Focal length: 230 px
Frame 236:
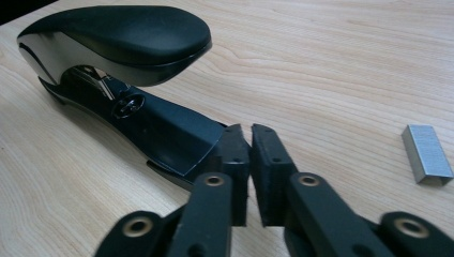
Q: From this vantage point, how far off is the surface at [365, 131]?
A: 15.6 centimetres
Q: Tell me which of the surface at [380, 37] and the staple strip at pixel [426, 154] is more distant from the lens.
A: the surface at [380, 37]
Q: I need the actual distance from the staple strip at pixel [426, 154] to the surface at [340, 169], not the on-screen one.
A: 4.6 centimetres
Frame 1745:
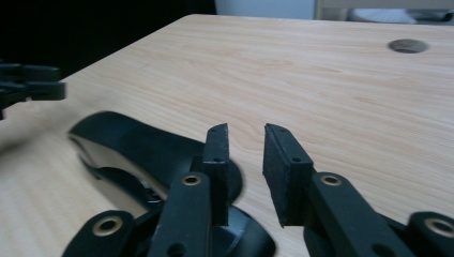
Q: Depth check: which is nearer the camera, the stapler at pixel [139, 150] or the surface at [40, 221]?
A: the stapler at pixel [139, 150]
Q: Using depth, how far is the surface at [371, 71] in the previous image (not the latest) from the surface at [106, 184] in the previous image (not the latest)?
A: 22.3 centimetres
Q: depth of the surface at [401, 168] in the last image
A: 19.9 centimetres
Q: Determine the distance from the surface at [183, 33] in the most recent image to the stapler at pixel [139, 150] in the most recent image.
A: 47.1 centimetres
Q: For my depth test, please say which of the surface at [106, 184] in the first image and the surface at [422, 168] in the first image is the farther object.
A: the surface at [106, 184] in the first image
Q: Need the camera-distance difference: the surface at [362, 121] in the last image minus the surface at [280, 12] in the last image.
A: -118.9 centimetres
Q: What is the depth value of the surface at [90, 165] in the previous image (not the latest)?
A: 17.0 centimetres
